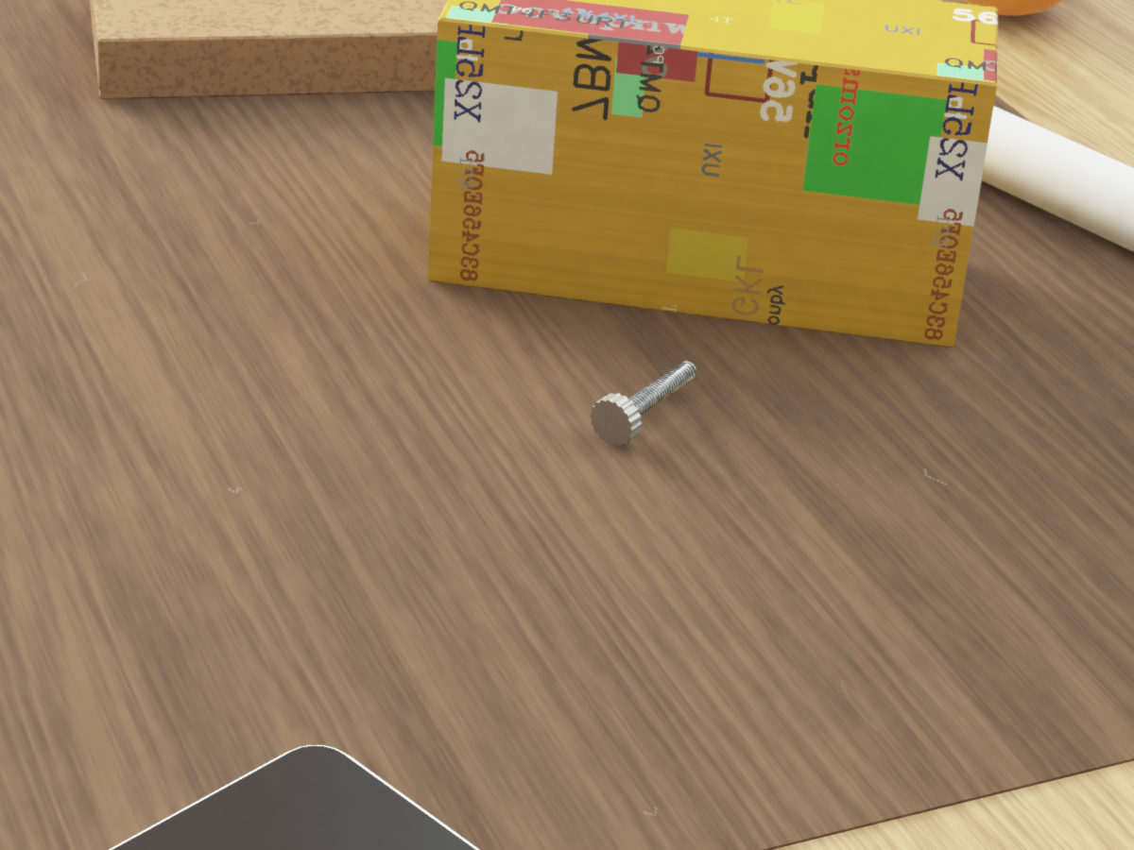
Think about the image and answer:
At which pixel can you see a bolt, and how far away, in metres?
(627, 413), 0.711 metres

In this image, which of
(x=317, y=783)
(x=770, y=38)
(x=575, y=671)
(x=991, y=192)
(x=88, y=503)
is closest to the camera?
(x=317, y=783)

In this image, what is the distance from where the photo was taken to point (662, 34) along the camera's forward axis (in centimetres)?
74.7

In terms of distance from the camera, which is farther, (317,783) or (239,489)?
(239,489)

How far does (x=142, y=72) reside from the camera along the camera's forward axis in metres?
0.888

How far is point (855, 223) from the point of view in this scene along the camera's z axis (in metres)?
0.761

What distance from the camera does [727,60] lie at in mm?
741

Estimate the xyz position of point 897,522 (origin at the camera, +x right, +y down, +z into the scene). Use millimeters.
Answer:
(90, 27, 695)

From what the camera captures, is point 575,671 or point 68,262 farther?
point 68,262

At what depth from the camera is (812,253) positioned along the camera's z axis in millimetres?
769

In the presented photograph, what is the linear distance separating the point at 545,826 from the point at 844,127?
0.851 ft

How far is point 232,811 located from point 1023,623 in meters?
0.217

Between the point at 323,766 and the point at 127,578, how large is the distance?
99 mm

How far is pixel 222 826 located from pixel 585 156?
0.907ft

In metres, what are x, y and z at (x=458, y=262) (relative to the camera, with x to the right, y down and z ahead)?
(-0.033, -0.050, 0.788)

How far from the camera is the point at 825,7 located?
77.3 centimetres

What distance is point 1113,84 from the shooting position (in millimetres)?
961

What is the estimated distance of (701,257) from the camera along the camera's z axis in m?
0.775
